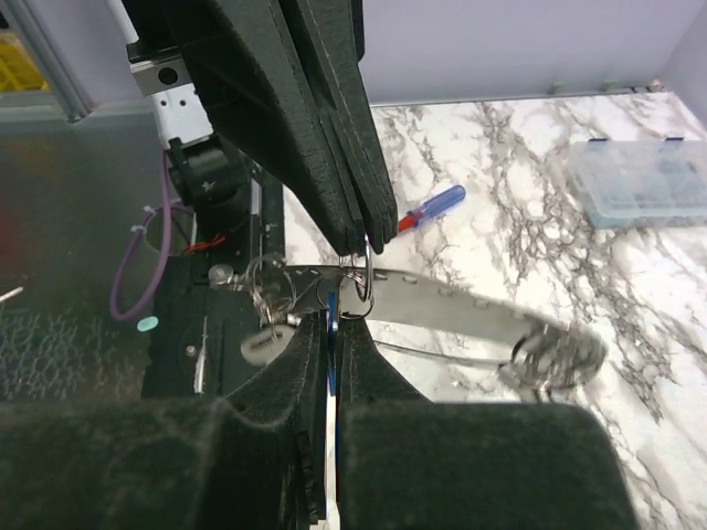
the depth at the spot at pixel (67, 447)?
3.2 centimeters.

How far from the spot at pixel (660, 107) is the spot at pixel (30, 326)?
100.3 centimeters.

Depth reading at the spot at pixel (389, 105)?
73.7 centimeters.

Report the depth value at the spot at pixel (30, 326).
49.5 centimeters.

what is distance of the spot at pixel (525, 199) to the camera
61.7 centimeters.

